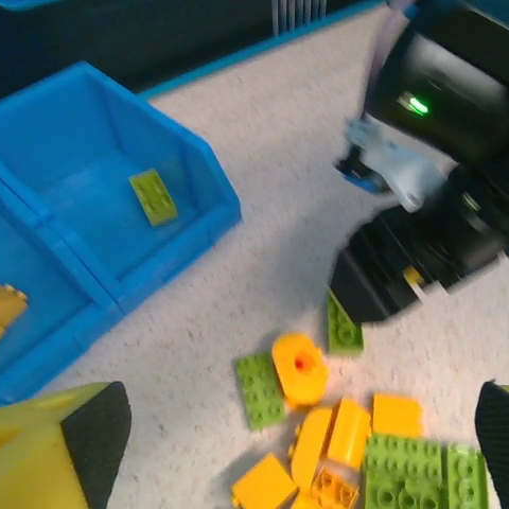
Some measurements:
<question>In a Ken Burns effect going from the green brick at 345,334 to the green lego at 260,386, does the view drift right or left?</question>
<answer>left</answer>
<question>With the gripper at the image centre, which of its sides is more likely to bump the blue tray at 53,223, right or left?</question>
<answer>left</answer>
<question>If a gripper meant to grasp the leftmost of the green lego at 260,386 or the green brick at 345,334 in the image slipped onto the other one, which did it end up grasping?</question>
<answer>the green brick</answer>
